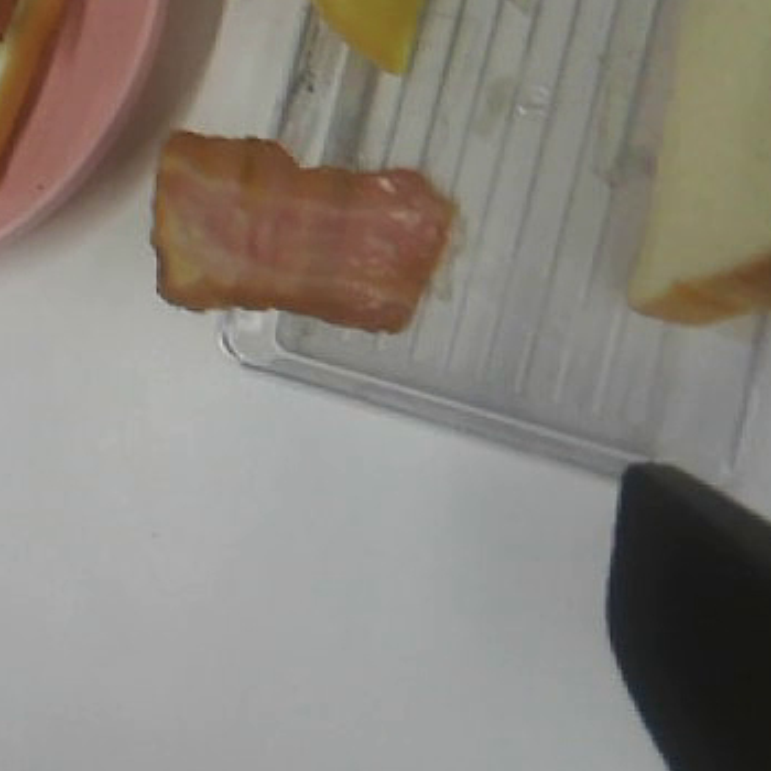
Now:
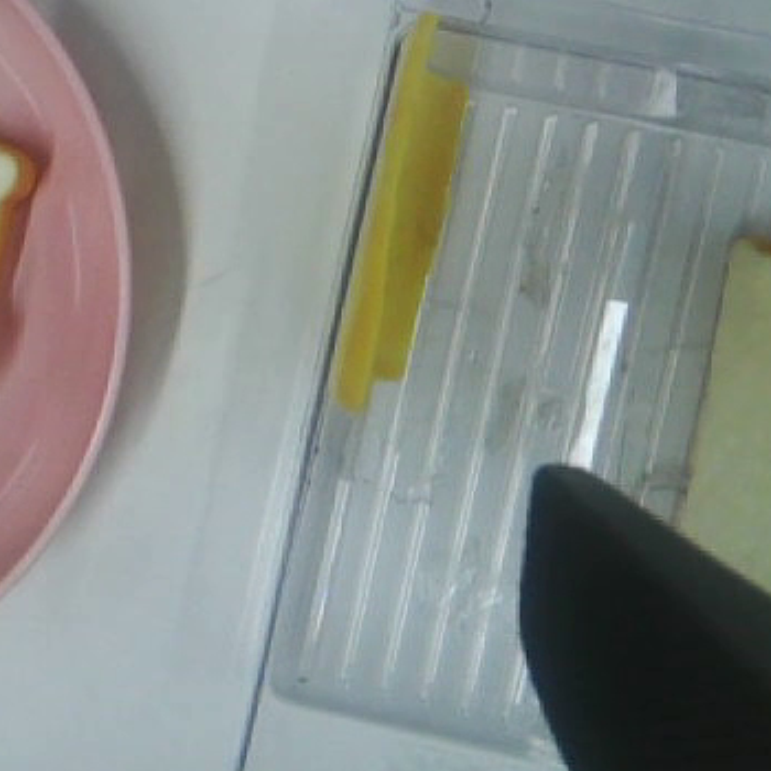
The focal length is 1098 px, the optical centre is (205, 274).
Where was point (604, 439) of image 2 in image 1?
[582, 128]
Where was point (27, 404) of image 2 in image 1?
[86, 87]
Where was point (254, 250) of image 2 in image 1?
out of view
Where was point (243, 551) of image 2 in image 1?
hidden
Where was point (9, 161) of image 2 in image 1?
out of view
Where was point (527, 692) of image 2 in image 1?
[502, 353]
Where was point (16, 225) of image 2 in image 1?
out of view
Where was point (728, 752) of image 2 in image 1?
on the gripper
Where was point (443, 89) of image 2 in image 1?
out of view
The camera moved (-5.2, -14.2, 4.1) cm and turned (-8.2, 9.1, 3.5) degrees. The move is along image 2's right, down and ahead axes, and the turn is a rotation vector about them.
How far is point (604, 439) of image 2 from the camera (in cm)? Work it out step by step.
Match in image 1: (582, 128)
Lens distortion: small
Without the rotation = (582, 128) rotated by (8.2, -9.1, -3.5) degrees = (390, -45)
Disparity in y = -45 - 439 = -484 px
Pixels from centre = -45 - 274 = -319 px
Depth = (focal length * move down - pixels from centre * move ahead) / disparity = (1098 * (-14.2) - (-319) * 4.1) / (-484) = (-15591.6 - (-1307.9)) / (-484) = -14283.7 / (-484) = 29.5 cm
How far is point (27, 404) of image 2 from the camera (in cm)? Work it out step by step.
Match in image 1: (86, 87)
Lens distortion: small
Without the rotation = (86, 87) rotated by (8.2, -9.1, -3.5) degrees = (-120, -75)
Disparity in y = -75 - 404 = -479 px
Pixels from centre = -75 - 274 = -349 px
Depth = (focal length * move down - pixels from centre * move ahead) / disparity = (1098 * (-14.2) - (-349) * 4.1) / (-479) = (-15591.6 - (-1430.9)) / (-479) = -14160.7 / (-479) = 29.6 cm
